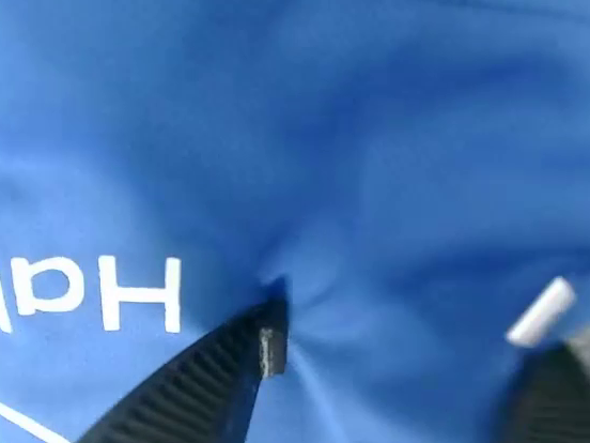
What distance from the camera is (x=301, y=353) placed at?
0.122m

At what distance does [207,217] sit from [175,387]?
0.043 metres

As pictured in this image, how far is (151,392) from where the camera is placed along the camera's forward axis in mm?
93

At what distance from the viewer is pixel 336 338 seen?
4.68 inches

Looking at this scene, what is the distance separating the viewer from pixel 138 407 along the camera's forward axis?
89 millimetres

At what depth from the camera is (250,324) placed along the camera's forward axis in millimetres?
118

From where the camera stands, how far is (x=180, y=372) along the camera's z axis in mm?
99

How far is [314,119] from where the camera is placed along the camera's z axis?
108mm

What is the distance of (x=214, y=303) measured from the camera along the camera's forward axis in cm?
12.8

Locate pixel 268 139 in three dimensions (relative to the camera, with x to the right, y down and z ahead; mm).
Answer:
(-6, -19, 112)

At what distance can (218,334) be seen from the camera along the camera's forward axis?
0.371 feet

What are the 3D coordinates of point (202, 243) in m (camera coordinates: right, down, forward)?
(-0.024, 0.006, 0.124)

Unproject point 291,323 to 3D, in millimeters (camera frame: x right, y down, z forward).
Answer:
(-1, 26, 122)
